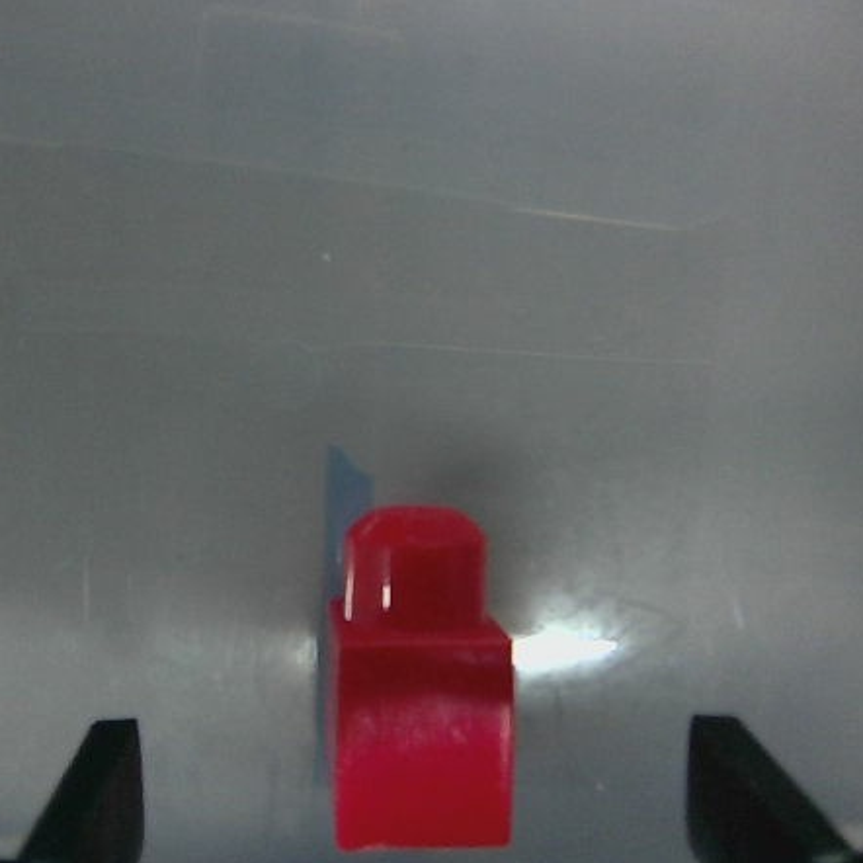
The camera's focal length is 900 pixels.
Input: Find: distance between gripper tips and the red block at pixel x=422, y=725.
Output: 0.5cm
